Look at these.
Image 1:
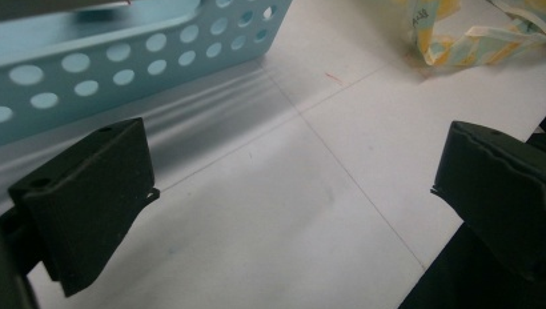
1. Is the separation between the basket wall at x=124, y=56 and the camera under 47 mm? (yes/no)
No
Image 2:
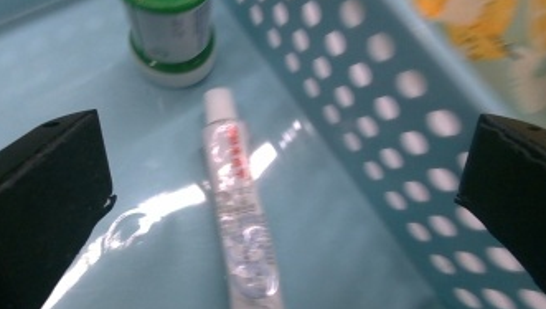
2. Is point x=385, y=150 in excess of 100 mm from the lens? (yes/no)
Yes
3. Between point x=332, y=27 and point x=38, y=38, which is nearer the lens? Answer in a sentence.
Point x=332, y=27 is closer to the camera.
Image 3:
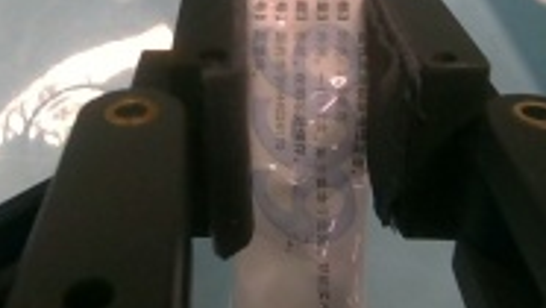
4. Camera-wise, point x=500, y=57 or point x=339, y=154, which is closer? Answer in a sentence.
That's point x=339, y=154.
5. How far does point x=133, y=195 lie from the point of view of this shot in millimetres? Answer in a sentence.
The depth is 66 mm.
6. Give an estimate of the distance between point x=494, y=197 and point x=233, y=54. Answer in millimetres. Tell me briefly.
Around 38 mm.
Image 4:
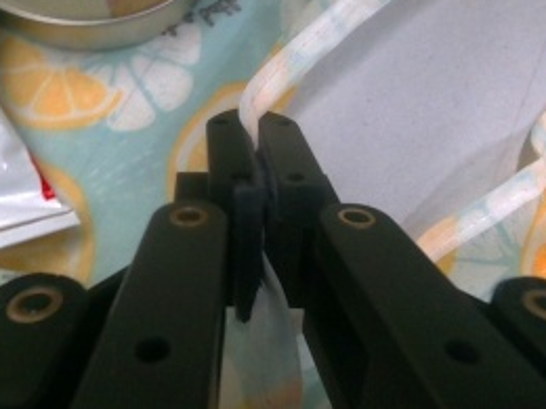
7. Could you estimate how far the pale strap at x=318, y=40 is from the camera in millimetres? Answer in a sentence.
The camera is 106 mm from the pale strap at x=318, y=40.
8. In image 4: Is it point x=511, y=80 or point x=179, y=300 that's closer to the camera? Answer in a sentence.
It's point x=179, y=300.
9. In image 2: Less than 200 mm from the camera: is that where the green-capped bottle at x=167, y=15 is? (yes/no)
Yes
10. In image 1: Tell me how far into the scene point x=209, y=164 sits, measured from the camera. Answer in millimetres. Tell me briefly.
Depth: 142 mm.
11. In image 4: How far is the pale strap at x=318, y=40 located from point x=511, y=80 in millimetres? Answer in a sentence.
I'd say 62 mm.
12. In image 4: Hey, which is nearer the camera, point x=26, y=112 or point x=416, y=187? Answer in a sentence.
It's point x=26, y=112.
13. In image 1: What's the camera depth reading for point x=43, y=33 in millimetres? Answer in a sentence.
It's about 144 mm away.
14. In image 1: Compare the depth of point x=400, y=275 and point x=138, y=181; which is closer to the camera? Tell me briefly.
Point x=138, y=181.
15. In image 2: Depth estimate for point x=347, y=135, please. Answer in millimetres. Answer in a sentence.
It's about 155 mm away.
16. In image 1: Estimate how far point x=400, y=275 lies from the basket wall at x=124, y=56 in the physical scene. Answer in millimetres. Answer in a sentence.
I'd say 161 mm.
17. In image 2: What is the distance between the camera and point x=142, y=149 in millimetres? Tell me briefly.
About 163 mm.
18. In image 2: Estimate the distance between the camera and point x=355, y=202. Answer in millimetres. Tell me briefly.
Approximately 168 mm.
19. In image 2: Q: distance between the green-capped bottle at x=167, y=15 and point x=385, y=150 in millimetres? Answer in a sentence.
I'd say 95 mm.
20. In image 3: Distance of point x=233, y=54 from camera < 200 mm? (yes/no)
Yes
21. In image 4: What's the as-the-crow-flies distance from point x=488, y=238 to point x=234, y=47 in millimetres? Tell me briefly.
Close to 81 mm.
